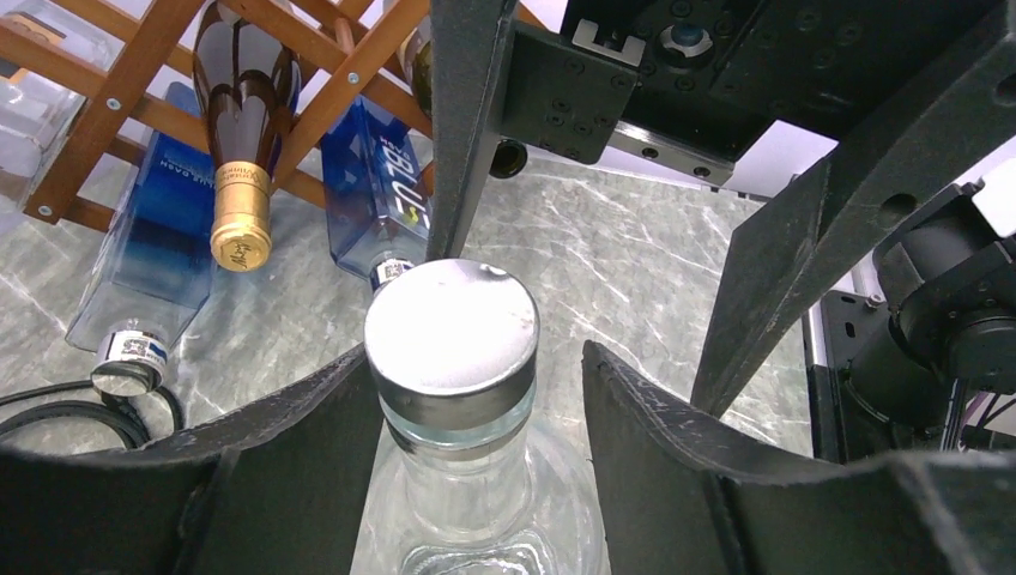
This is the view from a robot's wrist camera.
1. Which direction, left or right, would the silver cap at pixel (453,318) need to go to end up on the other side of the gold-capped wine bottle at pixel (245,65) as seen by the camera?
left
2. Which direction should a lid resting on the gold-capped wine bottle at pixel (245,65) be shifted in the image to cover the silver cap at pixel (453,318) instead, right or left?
right
